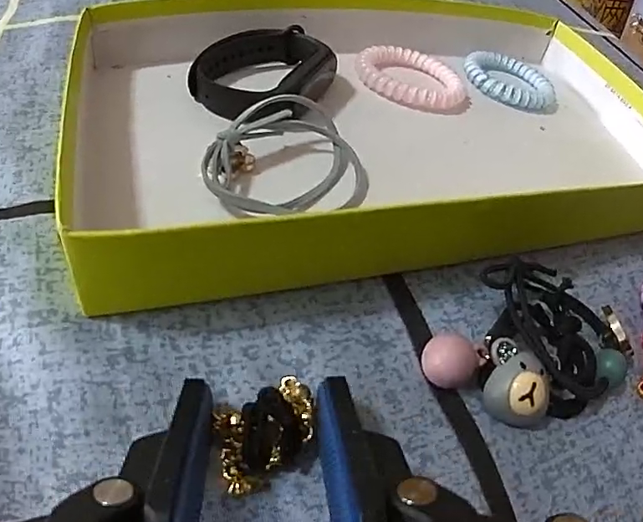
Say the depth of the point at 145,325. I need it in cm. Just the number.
13.5
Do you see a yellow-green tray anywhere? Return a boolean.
true
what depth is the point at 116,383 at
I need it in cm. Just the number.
12.3
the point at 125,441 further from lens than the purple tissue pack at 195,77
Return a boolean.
not in frame
